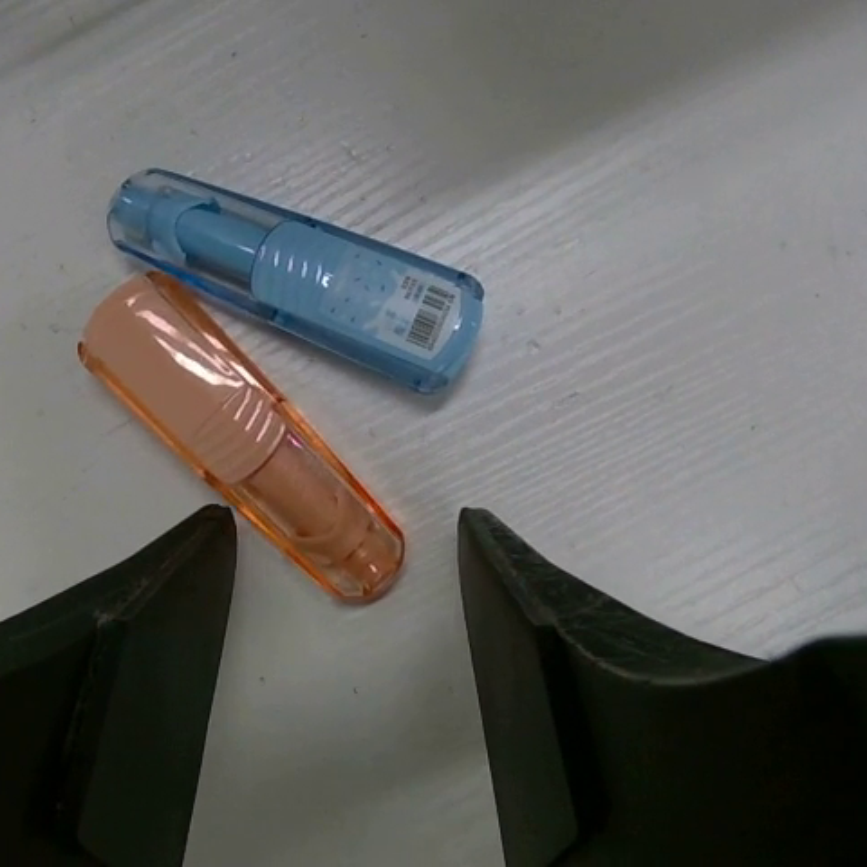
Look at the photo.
Which way in the frame, right or left, does the orange highlighter seen at x=152, y=344 need to be nudged to align with the gripper?
right
To reach the blue highlighter seen at x=372, y=302, which way would the orange highlighter seen at x=152, y=344 need to slide across the image, right or left?
right
